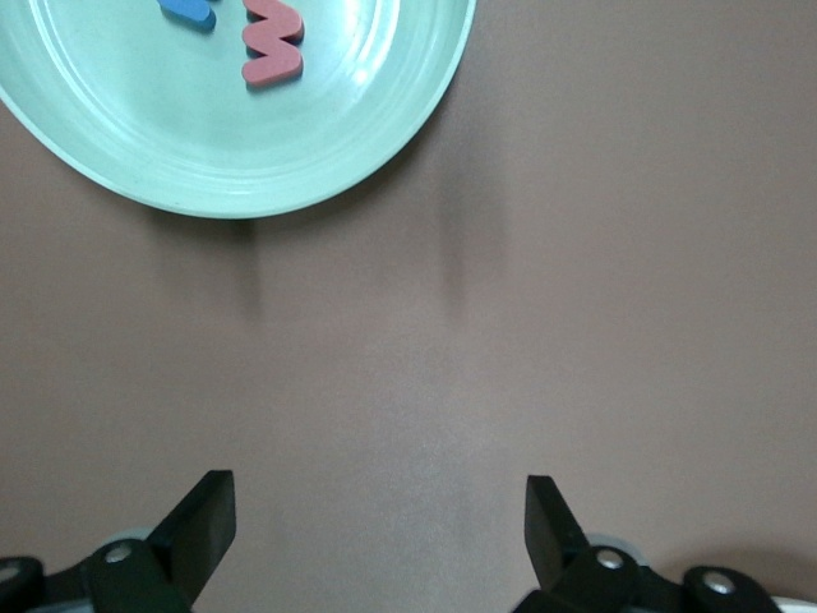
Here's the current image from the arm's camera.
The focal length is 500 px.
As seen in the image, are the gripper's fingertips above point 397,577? yes
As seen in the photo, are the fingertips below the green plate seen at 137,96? yes
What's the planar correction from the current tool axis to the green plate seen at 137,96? left: 10.6 cm / up: 14.9 cm
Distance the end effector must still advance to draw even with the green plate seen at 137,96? approximately 5.6 cm
